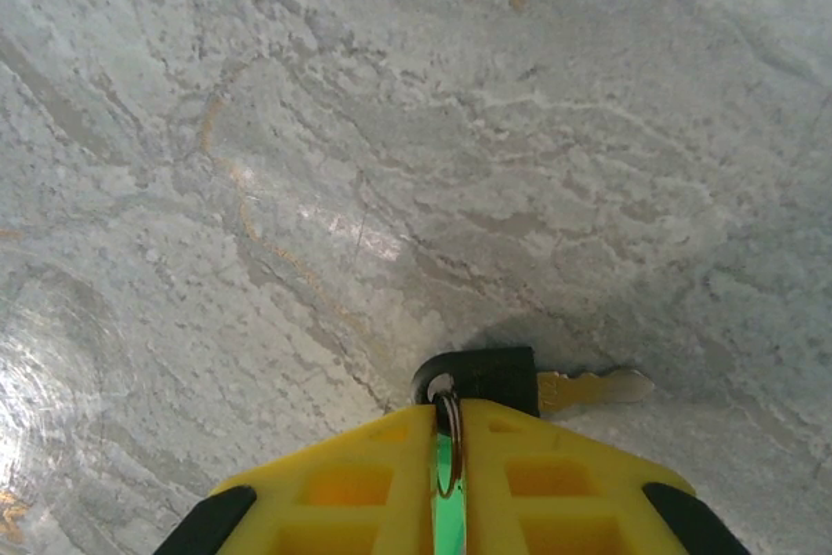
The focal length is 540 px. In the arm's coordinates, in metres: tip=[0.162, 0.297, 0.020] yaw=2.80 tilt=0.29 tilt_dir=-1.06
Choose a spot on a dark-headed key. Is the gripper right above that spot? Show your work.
Dark-headed key: at (486, 378)
Going straight down, the gripper lands at: (456, 407)
Error right in the picture ≈ 0.006 m
Error up in the picture ≈ 0.008 m
Picture right, in the arm's axes = (cos(yaw), sin(yaw)) = (cos(2.80), sin(2.80)) = (-0.942, 0.335)
Picture up, in the arm's axes = (-sin(yaw), cos(yaw)) = (-0.335, -0.942)
Move = error right · picture right + error up · picture up = 0.006 · (-0.942, 0.335) + 0.008 · (-0.335, -0.942) = (-0.008, -0.006) m
New position = tip + move = (0.162, 0.297) + (-0.008, -0.006) = (0.154, 0.291) m
Distance to move = √((-0.008)² + (-0.006)²) = 0.010 m
Lined up (within 0.02 m)? 0.010 < 0.02, so yes
